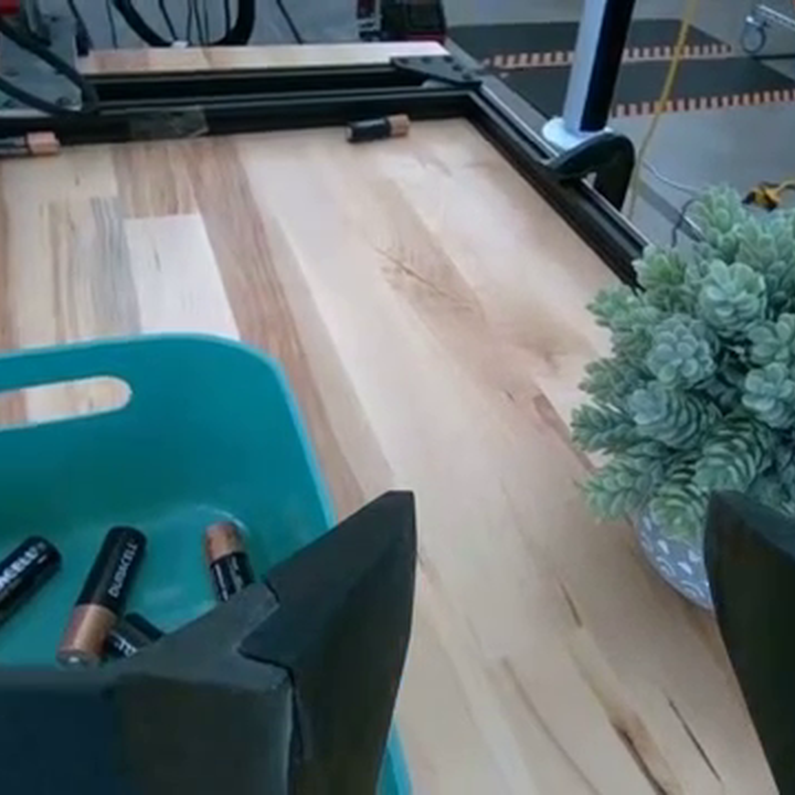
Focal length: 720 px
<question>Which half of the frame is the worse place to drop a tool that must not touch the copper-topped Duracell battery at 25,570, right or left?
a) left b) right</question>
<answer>a) left</answer>
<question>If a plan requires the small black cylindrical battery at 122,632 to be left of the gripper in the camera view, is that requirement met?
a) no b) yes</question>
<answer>b) yes</answer>
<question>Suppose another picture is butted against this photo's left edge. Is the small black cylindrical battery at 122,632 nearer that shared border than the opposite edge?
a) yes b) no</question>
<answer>a) yes</answer>
